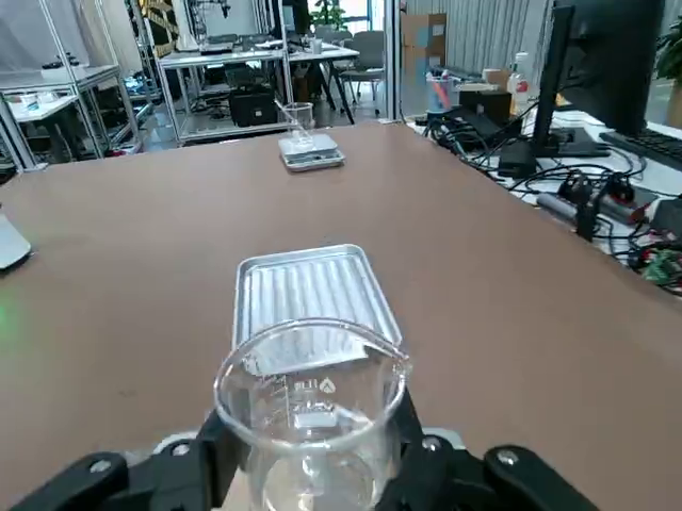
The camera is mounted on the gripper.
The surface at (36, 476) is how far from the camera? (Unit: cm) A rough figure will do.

38 cm

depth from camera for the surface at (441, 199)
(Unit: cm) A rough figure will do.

84 cm

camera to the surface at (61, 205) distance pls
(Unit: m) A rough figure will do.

0.95 m

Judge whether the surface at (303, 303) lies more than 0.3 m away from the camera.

Yes

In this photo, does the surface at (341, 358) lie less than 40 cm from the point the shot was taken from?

Yes

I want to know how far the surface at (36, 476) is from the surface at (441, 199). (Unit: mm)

739 mm

